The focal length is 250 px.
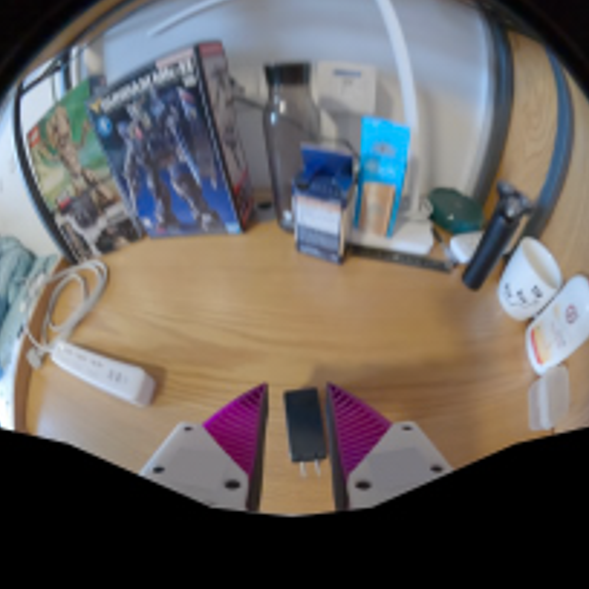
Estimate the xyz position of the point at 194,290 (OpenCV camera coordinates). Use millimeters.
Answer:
(-138, -6, 333)

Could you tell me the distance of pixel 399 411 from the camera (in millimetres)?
222

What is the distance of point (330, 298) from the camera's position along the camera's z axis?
30.9 cm

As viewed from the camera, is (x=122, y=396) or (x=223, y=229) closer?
(x=122, y=396)

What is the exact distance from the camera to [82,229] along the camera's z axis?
0.345m

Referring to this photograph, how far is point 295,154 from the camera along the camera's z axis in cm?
27.5

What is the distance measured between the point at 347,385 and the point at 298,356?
0.062 meters

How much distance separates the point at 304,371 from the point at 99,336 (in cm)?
31.1

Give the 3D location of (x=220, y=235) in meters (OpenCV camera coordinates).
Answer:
(-0.121, -0.097, 0.395)

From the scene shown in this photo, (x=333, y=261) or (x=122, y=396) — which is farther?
(x=333, y=261)

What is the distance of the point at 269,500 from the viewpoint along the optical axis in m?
0.178

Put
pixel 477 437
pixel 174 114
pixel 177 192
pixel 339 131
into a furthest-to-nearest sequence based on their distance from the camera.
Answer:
pixel 339 131 > pixel 177 192 > pixel 174 114 > pixel 477 437

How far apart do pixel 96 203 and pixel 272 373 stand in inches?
16.41

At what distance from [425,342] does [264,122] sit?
0.326 metres

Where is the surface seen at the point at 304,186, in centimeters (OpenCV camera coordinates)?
(1.2, -12.2, 26.8)

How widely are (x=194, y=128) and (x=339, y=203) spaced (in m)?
0.195

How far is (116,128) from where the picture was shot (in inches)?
8.34

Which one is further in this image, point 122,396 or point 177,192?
point 177,192

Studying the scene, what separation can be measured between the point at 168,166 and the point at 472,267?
43.3 centimetres

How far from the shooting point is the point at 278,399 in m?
0.242

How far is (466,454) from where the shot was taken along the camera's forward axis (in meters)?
0.176

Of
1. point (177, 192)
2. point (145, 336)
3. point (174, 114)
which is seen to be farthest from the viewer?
point (177, 192)

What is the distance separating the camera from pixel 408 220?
1.118 ft
